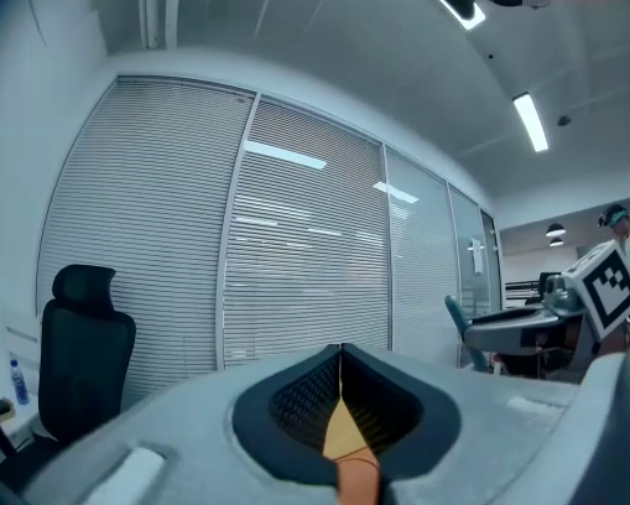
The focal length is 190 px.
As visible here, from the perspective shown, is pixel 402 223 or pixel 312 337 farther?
pixel 402 223

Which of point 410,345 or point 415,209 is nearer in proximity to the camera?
point 410,345

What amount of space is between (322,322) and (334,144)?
126.5 centimetres

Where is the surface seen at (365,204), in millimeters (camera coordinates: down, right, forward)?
(-358, 371, 1326)

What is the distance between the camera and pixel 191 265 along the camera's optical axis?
847 millimetres

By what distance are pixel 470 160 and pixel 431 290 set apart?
2876mm

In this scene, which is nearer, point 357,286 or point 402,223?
point 357,286

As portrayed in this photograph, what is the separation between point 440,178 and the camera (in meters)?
1.89

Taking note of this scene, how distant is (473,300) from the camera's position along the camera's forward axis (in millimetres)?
1840

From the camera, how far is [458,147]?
2.32 meters

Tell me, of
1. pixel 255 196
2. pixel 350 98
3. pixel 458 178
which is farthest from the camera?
pixel 458 178

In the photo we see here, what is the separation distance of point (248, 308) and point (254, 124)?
43.89 inches

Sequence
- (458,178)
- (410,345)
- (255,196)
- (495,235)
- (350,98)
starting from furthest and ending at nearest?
(495,235) > (458,178) > (350,98) > (410,345) > (255,196)

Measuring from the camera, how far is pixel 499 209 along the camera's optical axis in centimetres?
270.1

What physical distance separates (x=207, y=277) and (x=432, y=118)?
3356 millimetres

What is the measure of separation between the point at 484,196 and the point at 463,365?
3.04 m

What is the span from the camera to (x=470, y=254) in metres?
1.96

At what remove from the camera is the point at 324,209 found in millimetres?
1179

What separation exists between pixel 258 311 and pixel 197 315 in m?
0.30

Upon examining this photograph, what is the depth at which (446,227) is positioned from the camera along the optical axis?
177.0 centimetres

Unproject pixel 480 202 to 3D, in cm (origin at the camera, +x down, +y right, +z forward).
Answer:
(-90.7, 287.0, 245.4)

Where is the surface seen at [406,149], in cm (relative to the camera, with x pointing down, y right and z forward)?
(-112.0, 94.6, 169.1)

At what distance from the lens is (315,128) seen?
1.25 metres
